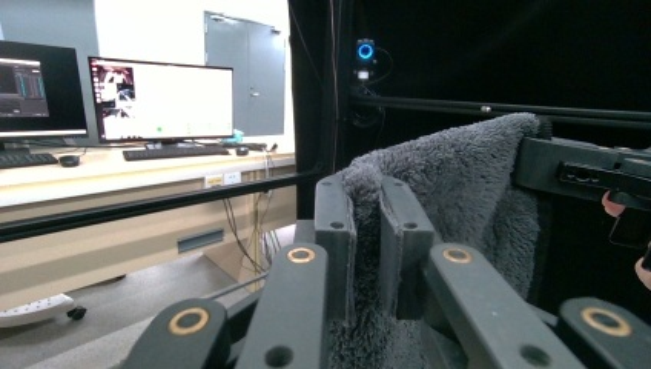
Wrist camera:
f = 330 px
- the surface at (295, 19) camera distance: 48 inches
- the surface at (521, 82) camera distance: 40 inches
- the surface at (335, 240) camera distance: 3 inches
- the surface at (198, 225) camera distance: 58 inches
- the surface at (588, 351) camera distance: 2 inches
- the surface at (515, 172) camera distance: 7 inches
